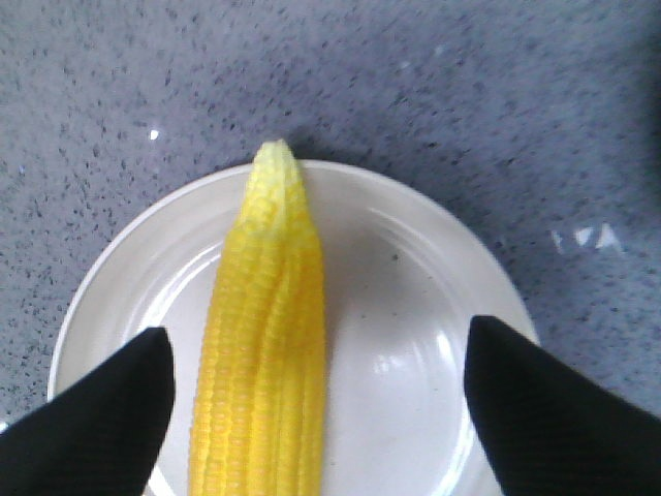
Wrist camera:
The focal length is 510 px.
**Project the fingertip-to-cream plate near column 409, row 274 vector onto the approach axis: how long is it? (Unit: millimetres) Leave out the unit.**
88

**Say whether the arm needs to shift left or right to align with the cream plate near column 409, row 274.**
right

